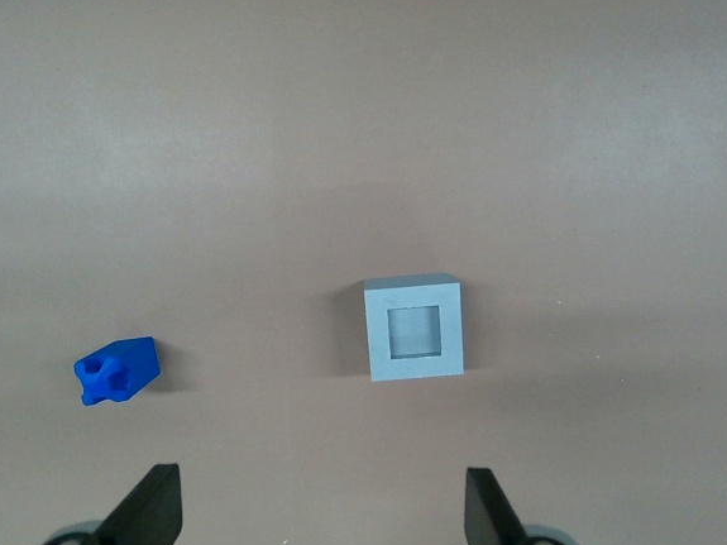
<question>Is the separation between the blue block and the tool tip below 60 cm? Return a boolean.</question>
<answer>True</answer>
